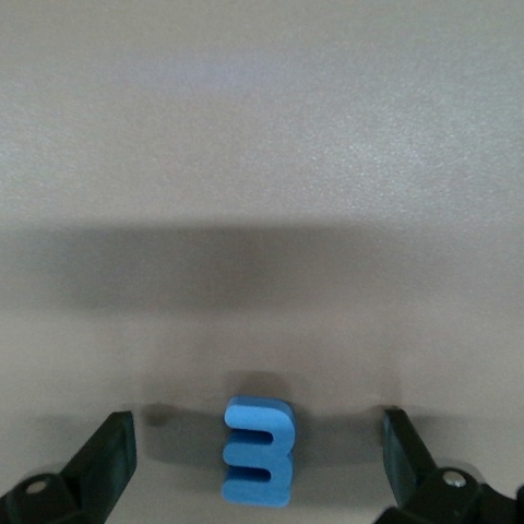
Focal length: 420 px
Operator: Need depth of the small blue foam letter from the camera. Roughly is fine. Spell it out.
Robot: Fourteen centimetres.
